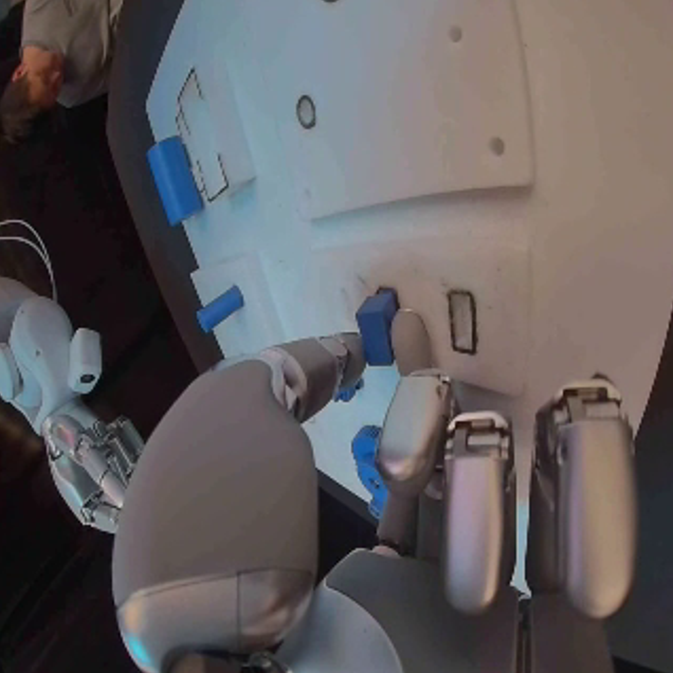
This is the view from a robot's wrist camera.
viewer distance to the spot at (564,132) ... 6 cm.
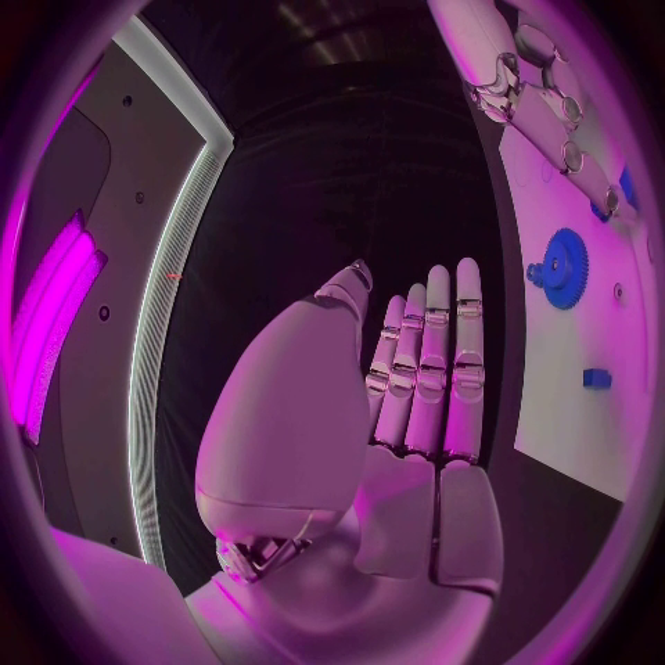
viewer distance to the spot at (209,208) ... 102 cm.
